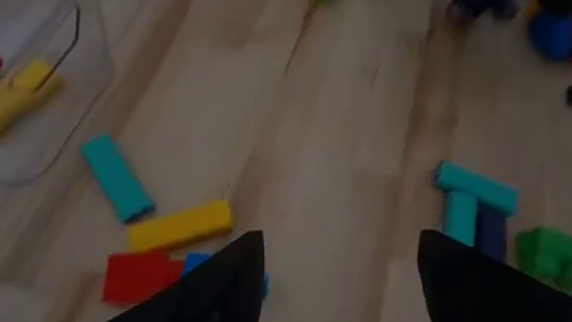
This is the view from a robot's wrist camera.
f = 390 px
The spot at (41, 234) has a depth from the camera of 30cm.
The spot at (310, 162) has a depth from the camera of 35cm.
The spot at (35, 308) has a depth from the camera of 27cm.
